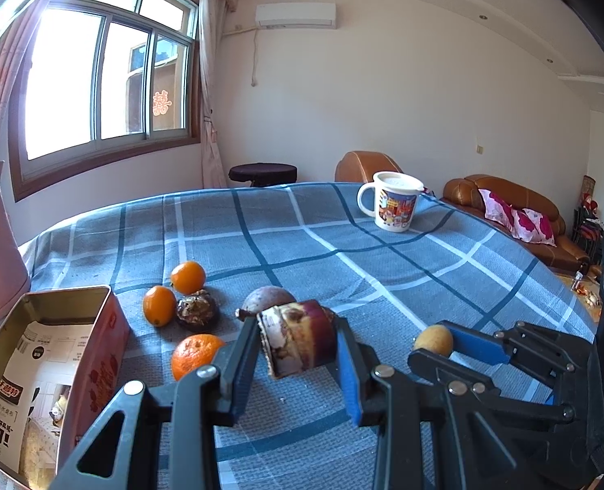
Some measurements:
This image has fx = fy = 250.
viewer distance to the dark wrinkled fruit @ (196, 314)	19.9 cm
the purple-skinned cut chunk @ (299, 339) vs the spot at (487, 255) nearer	the purple-skinned cut chunk @ (299, 339)
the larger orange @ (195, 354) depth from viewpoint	14.3 cm
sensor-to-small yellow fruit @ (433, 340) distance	12.4 cm
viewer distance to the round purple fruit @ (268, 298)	18.4 cm
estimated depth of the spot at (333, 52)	191.3 cm
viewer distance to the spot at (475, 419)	4.7 cm
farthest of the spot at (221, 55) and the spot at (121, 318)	the spot at (221, 55)
